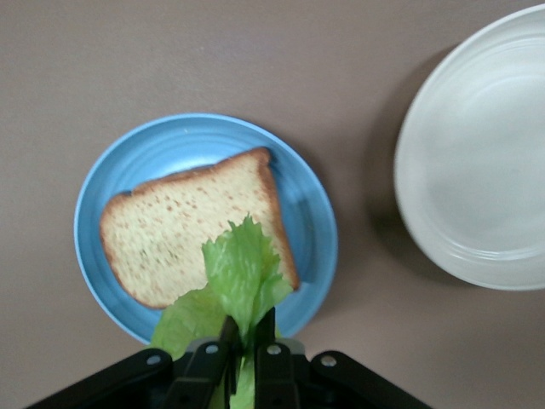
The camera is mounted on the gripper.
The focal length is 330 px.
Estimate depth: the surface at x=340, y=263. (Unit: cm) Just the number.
28.0
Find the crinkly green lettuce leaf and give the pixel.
x=241, y=277
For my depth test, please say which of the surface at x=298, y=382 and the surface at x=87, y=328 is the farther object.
surface at x=87, y=328
